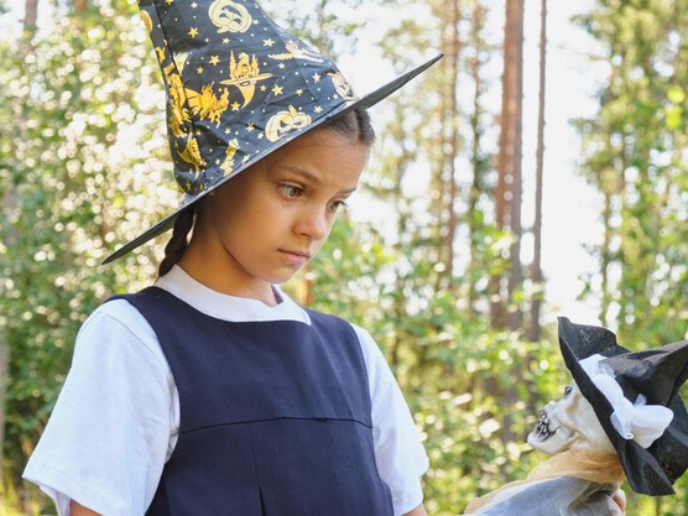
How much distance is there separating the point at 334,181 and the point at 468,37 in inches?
586

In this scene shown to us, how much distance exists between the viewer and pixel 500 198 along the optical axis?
14.0m

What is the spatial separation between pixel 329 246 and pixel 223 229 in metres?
3.38

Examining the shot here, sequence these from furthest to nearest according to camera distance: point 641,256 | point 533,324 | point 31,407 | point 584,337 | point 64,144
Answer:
1. point 533,324
2. point 31,407
3. point 641,256
4. point 64,144
5. point 584,337

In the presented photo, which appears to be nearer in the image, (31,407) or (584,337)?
(584,337)

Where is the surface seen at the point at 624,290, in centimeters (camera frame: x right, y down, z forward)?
(141, 16, 574)

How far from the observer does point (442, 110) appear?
17.5 m

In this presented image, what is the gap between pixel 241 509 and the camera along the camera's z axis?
1.56 metres

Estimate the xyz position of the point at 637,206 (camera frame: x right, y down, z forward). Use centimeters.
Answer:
(152, -27, 589)

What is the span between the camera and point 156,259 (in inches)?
182

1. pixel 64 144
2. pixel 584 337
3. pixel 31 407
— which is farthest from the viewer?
pixel 31 407

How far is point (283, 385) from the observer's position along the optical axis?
1691 mm

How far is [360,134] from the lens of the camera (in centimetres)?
169

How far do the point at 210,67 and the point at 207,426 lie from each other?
1.69ft

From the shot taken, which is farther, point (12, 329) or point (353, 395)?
point (12, 329)

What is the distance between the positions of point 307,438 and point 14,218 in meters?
3.92

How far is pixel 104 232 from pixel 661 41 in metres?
12.1

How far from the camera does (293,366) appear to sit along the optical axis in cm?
173

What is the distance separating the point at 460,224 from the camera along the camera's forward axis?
1740cm

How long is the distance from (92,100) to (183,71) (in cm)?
338

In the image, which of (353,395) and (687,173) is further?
(687,173)

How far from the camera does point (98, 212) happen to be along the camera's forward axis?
4.92m

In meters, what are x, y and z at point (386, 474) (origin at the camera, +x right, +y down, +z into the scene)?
(0.07, 0.35, 1.86)
